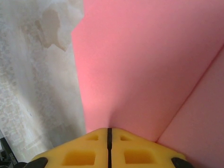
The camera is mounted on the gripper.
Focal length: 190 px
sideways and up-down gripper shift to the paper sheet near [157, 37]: 0.7 inches right; 2.1 inches up
